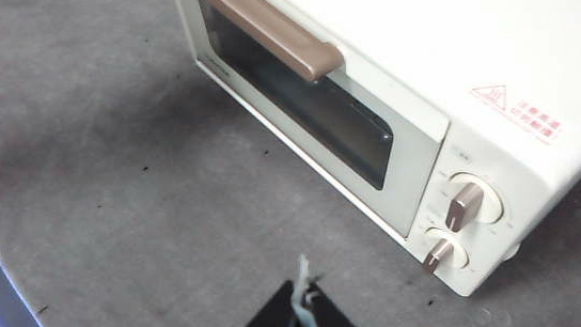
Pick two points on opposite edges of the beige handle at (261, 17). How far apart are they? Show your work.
Real size ~ 2.4 cm
Opposite edges: (249, 35), (271, 5)
Apparent size = sqrt((271 - 249)**2 + (35 - 5)**2) = 37 px
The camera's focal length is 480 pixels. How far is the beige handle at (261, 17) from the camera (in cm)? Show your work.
Depth = focal length * real size / apparent size = 480 * 2.4 / 37 = 31.1 cm
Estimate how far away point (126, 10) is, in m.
0.602
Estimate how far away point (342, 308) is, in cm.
41.4
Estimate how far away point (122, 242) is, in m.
0.446
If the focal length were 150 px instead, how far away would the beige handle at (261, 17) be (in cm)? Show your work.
Depth = focal length * real size / apparent size = 150 * 2.4 / 37 = 9.7 cm
